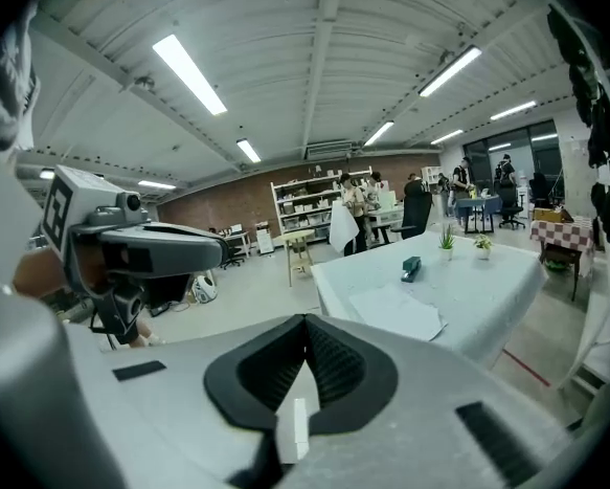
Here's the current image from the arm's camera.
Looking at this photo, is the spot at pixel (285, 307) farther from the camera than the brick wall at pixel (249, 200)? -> no
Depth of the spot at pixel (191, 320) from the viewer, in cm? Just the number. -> 168.7
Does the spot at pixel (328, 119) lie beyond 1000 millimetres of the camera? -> yes
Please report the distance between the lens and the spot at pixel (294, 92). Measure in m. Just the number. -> 1.850
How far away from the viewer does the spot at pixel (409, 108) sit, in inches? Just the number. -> 86.8
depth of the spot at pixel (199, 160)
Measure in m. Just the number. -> 3.200
